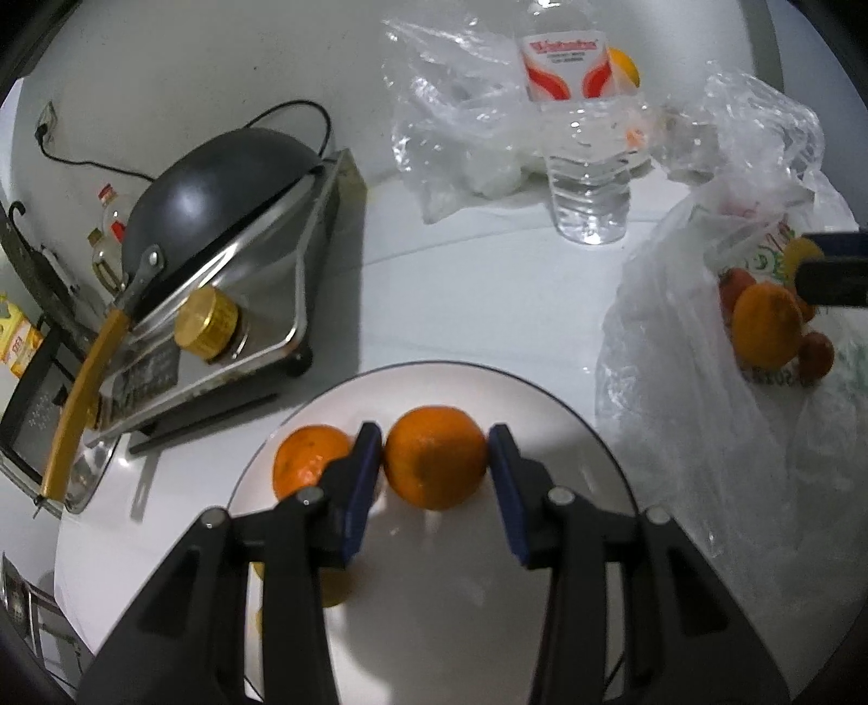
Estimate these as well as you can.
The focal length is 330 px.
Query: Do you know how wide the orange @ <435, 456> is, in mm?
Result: I'd put it at 35 mm.
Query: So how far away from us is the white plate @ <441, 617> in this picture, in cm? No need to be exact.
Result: That's 10 cm.
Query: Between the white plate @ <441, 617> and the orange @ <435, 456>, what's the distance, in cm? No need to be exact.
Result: 7 cm or so.
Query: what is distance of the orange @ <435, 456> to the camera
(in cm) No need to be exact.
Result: It's roughly 10 cm from the lens.
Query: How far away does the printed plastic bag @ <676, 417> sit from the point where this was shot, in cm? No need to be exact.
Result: I'd say 11 cm.
